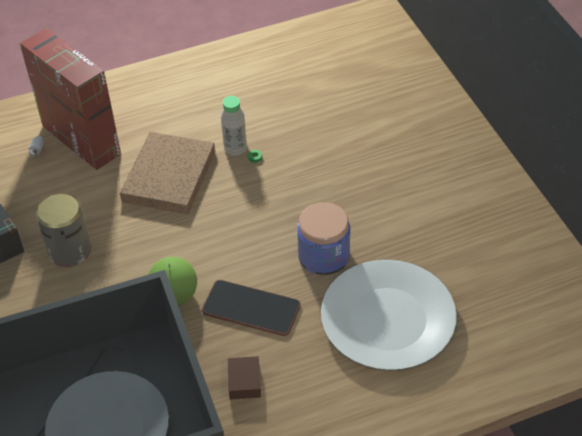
distance from the spot at pixel 407,346 to the box near 167,173 is roughly fifty-four centimetres
The segment joining the phone near 251,307 and the jar near 324,238 has a length of sixteen centimetres.
The distance from the camera to the jar near 324,238 comes out to one hundred seventy-six centimetres.
The box near 167,173 sits one hundred ninety-six centimetres from the camera.
